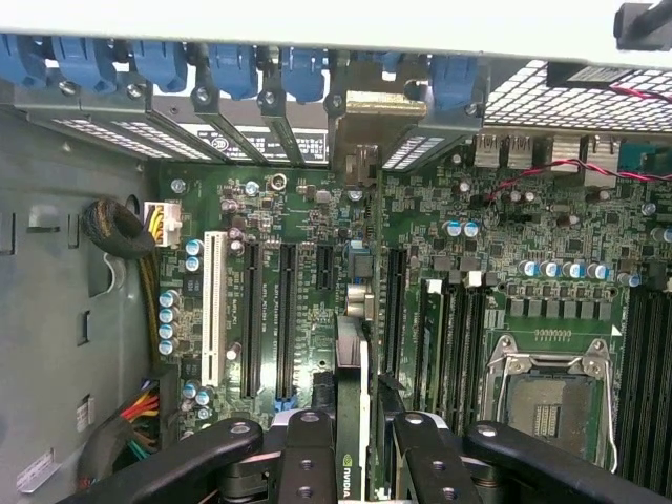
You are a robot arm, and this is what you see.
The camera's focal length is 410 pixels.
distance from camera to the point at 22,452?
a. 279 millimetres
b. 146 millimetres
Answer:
b.
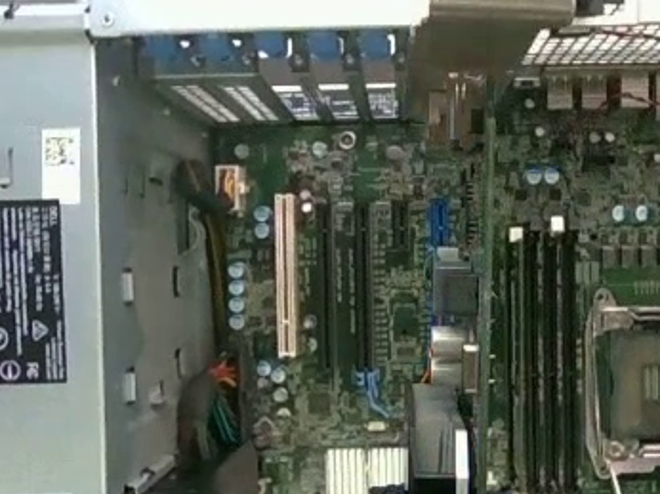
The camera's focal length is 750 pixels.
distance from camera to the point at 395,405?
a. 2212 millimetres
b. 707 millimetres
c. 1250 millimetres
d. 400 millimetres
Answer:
d.
